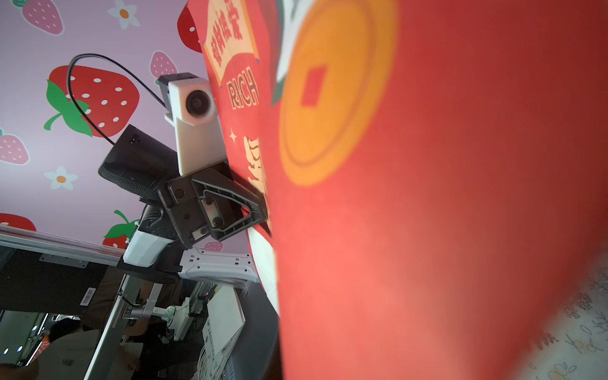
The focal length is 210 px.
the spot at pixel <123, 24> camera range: 54.4 centimeters
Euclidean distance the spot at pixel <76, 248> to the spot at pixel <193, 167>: 72.7 centimeters
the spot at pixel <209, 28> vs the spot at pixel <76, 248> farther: The spot at pixel <76, 248>
